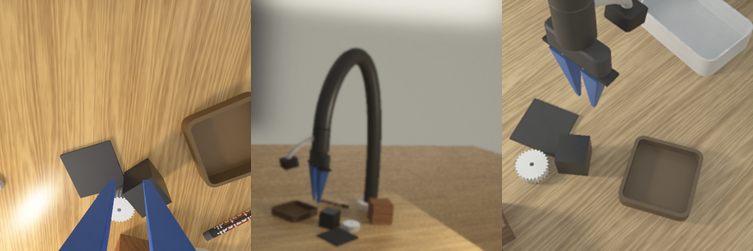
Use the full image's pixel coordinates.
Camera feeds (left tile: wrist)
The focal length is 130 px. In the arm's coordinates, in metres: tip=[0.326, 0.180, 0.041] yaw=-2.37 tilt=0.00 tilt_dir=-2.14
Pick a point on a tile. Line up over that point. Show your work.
Tile: at (93, 168)
Going straight down, the gripper lands at: (130, 142)
Error right in the image ~ -0.057 m
Error up in the image ~ -0.040 m
Image right, in the arm's axes = (cos(yaw), sin(yaw)) = (cos(-2.37), sin(-2.37)) = (-0.717, -0.697)
Image up, in the arm's axes = (-sin(yaw), cos(yaw)) = (0.697, -0.717)
Move = error right * image right + error up * image up = -0.057 * (-0.717, -0.697) + (-0.040) * (0.697, -0.717) = (0.013, 0.068) m
New position = tip + move = (0.326, 0.180) + (0.013, 0.068) = (0.339, 0.248) m
Distance to move = sqrt(0.013**2 + 0.068**2) = 0.069 m
Lined up before moving (within 0.02 m)? 0.069 >= 0.02, so no
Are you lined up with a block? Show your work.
Block: at (136, 185)
Going straight down, the gripper lands at: (130, 142)
Error right in the image ~ 0.008 m
Error up in the image ~ -0.038 m
Image right, in the arm's axes = (cos(yaw), sin(yaw)) = (cos(-2.37), sin(-2.37)) = (-0.717, -0.697)
Image up, in the arm's axes = (-sin(yaw), cos(yaw)) = (0.697, -0.717)
Move = error right * image right + error up * image up = 0.008 * (-0.717, -0.697) + (-0.038) * (0.697, -0.717) = (-0.032, 0.022) m
New position = tip + move = (0.326, 0.180) + (-0.032, 0.022) = (0.294, 0.202) m
Distance to move = sqrt((-0.032)**2 + 0.022**2) = 0.039 m
Lined up (within 0.02 m)? 0.039 >= 0.02, so no
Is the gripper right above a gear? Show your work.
Gear: at (121, 208)
Going straight down, the gripper lands at: (130, 142)
Error right in the image ~ -0.014 m
Error up in the image ~ -0.103 m
Image right, in the arm's axes = (cos(yaw), sin(yaw)) = (cos(-2.37), sin(-2.37)) = (-0.717, -0.697)
Image up, in the arm's axes = (-sin(yaw), cos(yaw)) = (0.697, -0.717)
Move = error right * image right + error up * image up = -0.014 * (-0.717, -0.697) + (-0.103) * (0.697, -0.717) = (-0.062, 0.084) m
New position = tip + move = (0.326, 0.180) + (-0.062, 0.084) = (0.264, 0.264) m
Distance to move = sqrt((-0.062)**2 + 0.084**2) = 0.104 m
Lined up (within 0.02 m)? 0.104 >= 0.02, so no
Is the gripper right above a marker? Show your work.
Marker: at (239, 219)
Going straight down, the gripper lands at: (130, 142)
Error right in the image ~ 0.177 m
Error up in the image ~ -0.133 m
Image right, in the arm's axes = (cos(yaw), sin(yaw)) = (cos(-2.37), sin(-2.37)) = (-0.717, -0.697)
Image up, in the arm's axes = (-sin(yaw), cos(yaw)) = (0.697, -0.717)
Move = error right * image right + error up * image up = 0.177 * (-0.717, -0.697) + (-0.133) * (0.697, -0.717) = (-0.220, -0.028) m
New position = tip + move = (0.326, 0.180) + (-0.220, -0.028) = (0.106, 0.152) m
Distance to move = sqrt((-0.220)**2 + (-0.028)**2) = 0.222 m
Lined up (within 0.02 m)? 0.222 >= 0.02, so no
